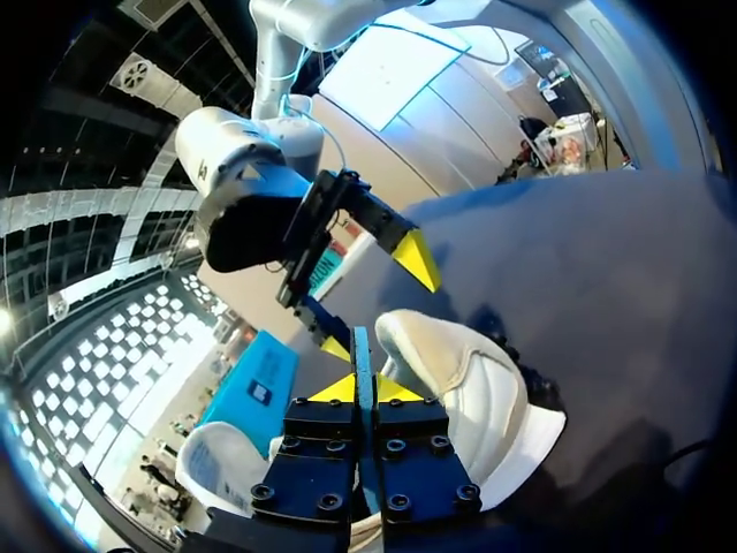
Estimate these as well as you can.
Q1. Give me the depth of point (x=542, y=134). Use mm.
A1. 1473 mm or so.

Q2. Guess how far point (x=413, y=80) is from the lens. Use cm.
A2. Roughly 126.1 cm.

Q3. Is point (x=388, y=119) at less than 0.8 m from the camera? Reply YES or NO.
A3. NO

